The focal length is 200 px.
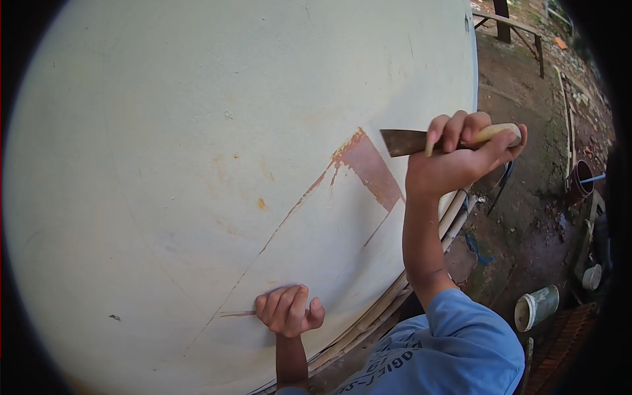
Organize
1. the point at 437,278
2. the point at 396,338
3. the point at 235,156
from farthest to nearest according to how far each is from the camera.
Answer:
the point at 396,338, the point at 437,278, the point at 235,156

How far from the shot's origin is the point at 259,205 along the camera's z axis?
0.603ft

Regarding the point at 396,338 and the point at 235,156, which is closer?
the point at 235,156

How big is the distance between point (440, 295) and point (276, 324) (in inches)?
10.07

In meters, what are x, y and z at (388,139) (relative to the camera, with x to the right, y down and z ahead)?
(0.082, -0.059, 0.212)

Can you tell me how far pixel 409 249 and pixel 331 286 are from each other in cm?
20.1

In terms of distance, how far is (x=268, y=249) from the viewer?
0.22 metres

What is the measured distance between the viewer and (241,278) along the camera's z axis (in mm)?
217

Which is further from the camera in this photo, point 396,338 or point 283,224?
point 396,338

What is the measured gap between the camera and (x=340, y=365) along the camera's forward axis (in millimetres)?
1377

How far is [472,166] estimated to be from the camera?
14.7 centimetres

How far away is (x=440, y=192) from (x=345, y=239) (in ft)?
0.61

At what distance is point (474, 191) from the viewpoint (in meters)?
1.40

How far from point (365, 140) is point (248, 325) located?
363mm

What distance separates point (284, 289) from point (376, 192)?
0.685 ft

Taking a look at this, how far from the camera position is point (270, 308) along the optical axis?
244mm

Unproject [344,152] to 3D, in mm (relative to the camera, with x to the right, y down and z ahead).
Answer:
(33, -44, 220)

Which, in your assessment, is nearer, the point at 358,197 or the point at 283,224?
the point at 283,224

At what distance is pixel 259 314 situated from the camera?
0.825 feet

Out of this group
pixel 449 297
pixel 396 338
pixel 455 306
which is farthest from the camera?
pixel 396 338

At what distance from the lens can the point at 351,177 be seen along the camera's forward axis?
25.3cm

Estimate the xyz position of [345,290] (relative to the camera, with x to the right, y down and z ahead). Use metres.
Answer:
(0.085, 0.270, 0.507)

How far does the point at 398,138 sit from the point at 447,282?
277mm
